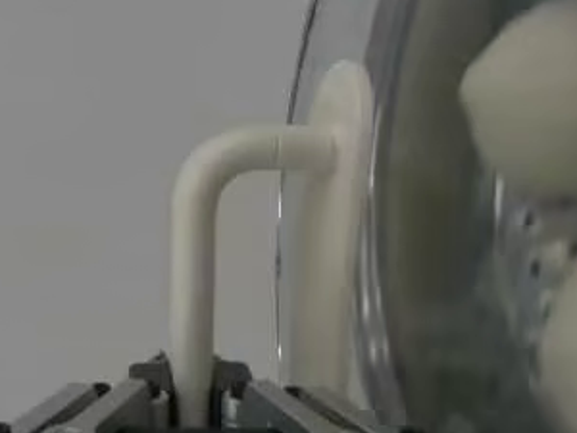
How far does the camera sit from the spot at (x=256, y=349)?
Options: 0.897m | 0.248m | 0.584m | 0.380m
0.584m
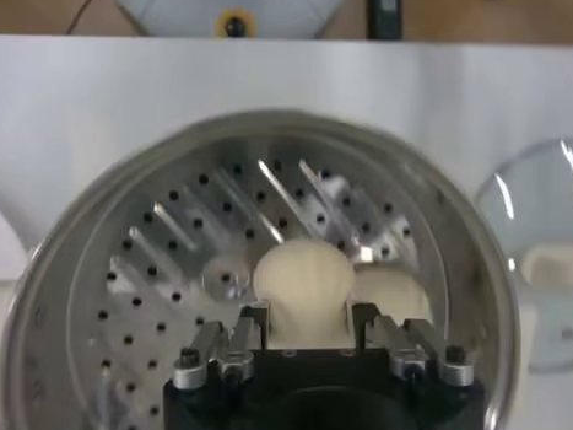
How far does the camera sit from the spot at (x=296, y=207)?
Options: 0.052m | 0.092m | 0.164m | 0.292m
0.292m
